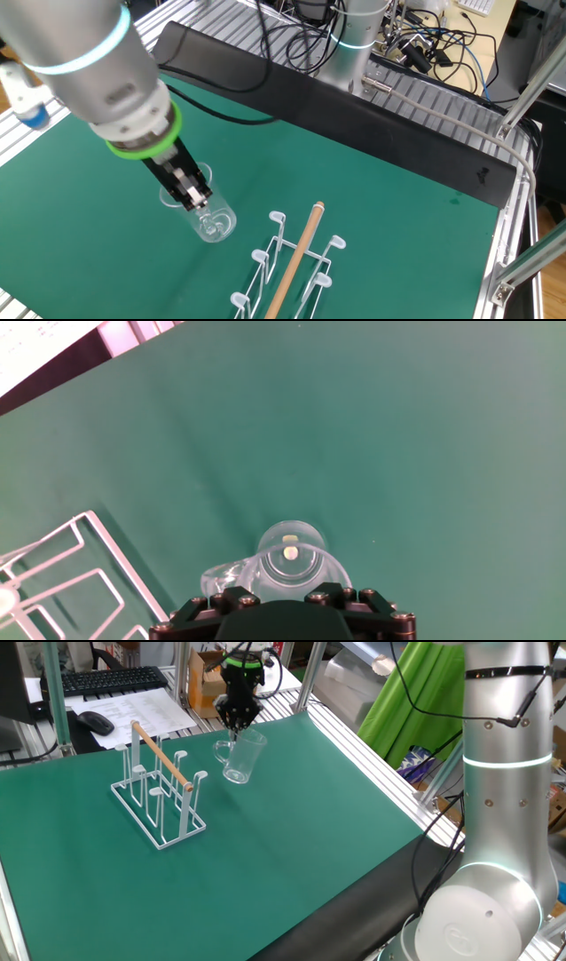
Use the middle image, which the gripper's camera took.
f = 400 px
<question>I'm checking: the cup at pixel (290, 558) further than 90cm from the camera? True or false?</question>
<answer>False</answer>
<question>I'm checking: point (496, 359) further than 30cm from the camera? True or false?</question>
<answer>True</answer>
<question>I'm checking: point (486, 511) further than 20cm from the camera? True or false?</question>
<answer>True</answer>
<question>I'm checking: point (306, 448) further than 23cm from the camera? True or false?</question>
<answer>True</answer>
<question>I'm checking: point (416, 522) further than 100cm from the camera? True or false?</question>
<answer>False</answer>
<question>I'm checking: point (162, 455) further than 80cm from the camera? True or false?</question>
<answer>False</answer>
